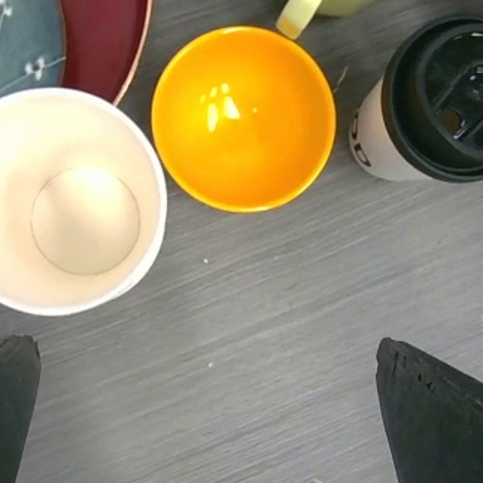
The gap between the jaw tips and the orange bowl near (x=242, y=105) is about 274 mm.
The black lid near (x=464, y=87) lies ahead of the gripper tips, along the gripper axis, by 185 mm.
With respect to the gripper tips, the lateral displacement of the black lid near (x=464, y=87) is 132 mm to the right.
